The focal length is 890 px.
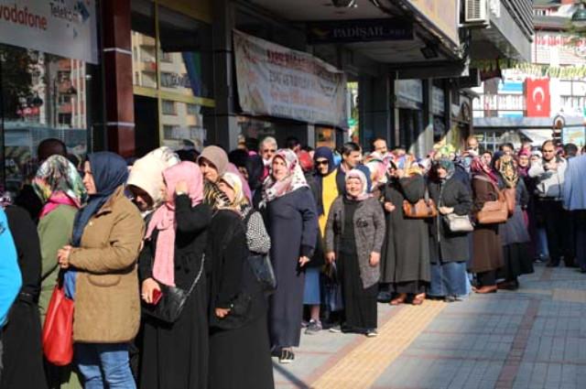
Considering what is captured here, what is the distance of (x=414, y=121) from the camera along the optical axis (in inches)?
970

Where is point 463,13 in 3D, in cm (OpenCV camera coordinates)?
(326, -346, 1702)

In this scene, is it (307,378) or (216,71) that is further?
(216,71)

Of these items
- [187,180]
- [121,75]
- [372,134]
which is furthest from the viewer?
[372,134]

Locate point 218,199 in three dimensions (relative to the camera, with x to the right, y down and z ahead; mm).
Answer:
(-468, 29, 5586)

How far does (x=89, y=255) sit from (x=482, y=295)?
7.21 m

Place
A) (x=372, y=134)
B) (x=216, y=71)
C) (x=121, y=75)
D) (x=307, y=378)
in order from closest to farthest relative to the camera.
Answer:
(x=307, y=378)
(x=121, y=75)
(x=216, y=71)
(x=372, y=134)

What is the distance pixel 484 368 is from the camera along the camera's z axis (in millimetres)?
7344

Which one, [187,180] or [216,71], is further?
[216,71]

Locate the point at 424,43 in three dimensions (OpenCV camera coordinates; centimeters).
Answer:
(254, -292, 1722)

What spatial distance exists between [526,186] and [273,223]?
7988 millimetres

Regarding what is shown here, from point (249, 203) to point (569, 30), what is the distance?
22244 mm

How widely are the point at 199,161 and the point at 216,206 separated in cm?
94

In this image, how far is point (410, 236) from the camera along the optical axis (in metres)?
10.1

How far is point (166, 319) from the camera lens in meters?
5.10

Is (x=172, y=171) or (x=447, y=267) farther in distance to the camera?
(x=447, y=267)

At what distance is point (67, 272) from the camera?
5.14m

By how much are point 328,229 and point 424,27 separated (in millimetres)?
6946

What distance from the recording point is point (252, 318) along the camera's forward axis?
17.7 feet

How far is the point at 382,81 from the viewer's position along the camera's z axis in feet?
68.5

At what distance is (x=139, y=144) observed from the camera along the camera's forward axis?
34.4 ft

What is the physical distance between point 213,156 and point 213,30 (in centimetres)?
634

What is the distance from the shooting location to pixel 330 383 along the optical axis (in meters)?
6.90
